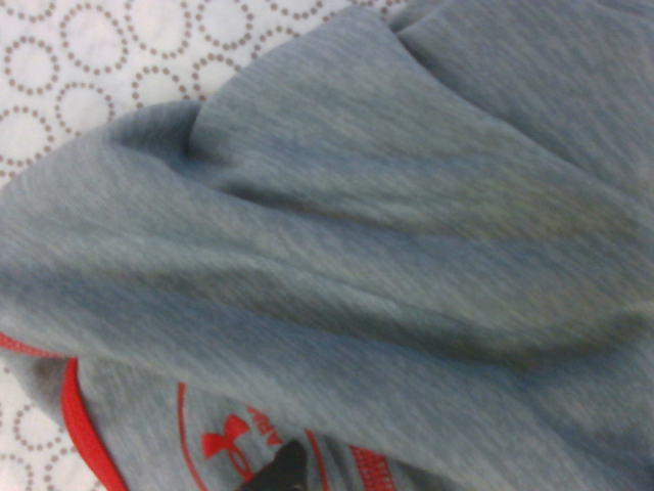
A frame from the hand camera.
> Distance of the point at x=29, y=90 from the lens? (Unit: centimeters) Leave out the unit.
13.6
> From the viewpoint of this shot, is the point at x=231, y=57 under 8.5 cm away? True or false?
False
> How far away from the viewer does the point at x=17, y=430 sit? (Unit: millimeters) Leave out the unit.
135
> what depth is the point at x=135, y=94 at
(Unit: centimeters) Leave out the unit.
13.8
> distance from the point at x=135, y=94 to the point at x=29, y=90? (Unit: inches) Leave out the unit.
0.9
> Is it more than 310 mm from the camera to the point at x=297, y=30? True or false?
False
